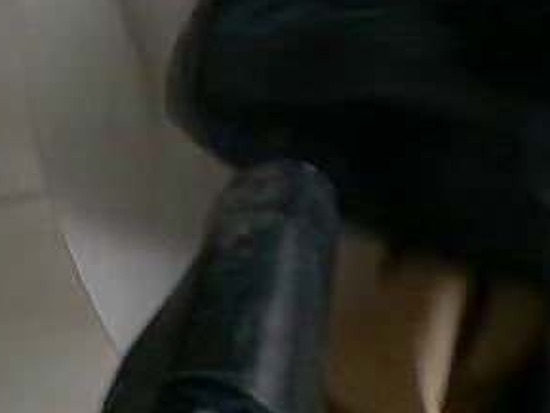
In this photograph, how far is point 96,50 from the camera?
0.277 metres

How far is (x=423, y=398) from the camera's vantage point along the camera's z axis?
18.1 cm

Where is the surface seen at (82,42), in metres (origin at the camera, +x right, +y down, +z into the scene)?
(-0.068, -0.058, 0.278)

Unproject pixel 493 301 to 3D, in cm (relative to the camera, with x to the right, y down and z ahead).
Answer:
(5.2, 2.3, 17.8)

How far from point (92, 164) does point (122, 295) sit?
47 millimetres

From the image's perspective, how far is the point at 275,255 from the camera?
72 mm

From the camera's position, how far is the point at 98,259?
10.32 inches

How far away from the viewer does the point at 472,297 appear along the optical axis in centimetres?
18.0

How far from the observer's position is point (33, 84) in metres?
0.277

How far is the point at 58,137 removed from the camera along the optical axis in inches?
10.71

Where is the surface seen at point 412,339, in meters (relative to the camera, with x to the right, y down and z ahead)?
(0.033, 0.032, 0.183)

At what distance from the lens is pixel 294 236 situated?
7.5 centimetres

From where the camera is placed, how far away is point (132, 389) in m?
0.063

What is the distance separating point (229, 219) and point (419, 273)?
11.4cm
